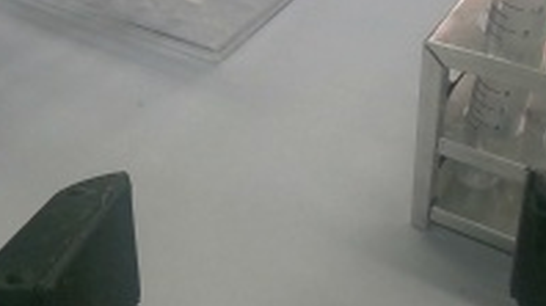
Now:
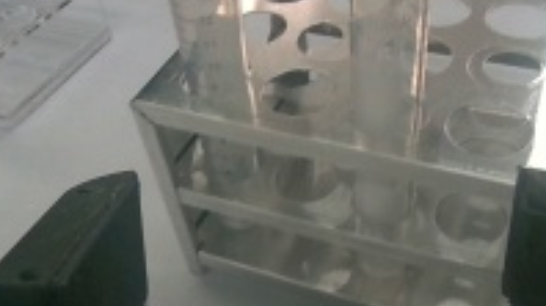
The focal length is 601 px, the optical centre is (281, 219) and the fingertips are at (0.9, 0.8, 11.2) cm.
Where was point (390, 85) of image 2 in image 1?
out of view
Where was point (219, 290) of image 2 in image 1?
[444, 248]
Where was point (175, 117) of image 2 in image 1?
[472, 61]
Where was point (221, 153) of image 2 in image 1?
[500, 104]
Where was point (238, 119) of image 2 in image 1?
[543, 69]
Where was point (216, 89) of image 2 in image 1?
[527, 35]
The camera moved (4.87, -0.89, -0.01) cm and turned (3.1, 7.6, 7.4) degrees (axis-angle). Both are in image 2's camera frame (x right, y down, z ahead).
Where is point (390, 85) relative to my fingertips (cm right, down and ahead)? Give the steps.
Same point in image 1: out of view, so can't triangulate
Estimated depth ≈ 12.9 cm
Right of the camera = (x - centre x) × depth / focal length = (390 - 281) × 12.9 / 601 = 2.3 cm
Down from the camera = (y - centre y) × depth / focal length = (85 - 219) × 12.9 / 601 = -2.9 cm
From the fingertips = (right, down, depth) - fingertips = (2.3, -2.9, 12.9) - (0.9, 0.8, 11.2) = (1.4, -3.7, 1.7) cm
Would closing now pinch that exact spot? no
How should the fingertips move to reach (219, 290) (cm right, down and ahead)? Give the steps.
Same point in image 1: (444, 248)
Lens distortion: small
Corrected for the turn = (444, 248) rotated by (-3.1, -7.6, -7.4) degrees = (366, 264)
Parallax in x = 366 - 219 = 147 px
Pixels from centre = 366 - 281 = 85 px
Depth = (focal length × move right - pixels from centre × move ahead) / parallax = (601 × 4.87 - 85 × (-0.01)) / 147 = (2926.87 - (-0.85)) / 147 = 2927.72 / 147 = 19.9 cm
Right of the camera = (x - centre x) × depth / focal length = (219 - 281) × 19.9 / 601 = -2.1 cm
Down from the camera = (y - centre y) × depth / focal length = (290 - 219) × 19.9 / 601 = 2.4 cm
From the fingertips = (right, down, depth) - fingertips = (-2.1, 2.4, 19.9) - (0.9, 0.8, 11.2) = (-3.0, 1.6, 8.7) cm
Would closing now pinch that exact spot? no
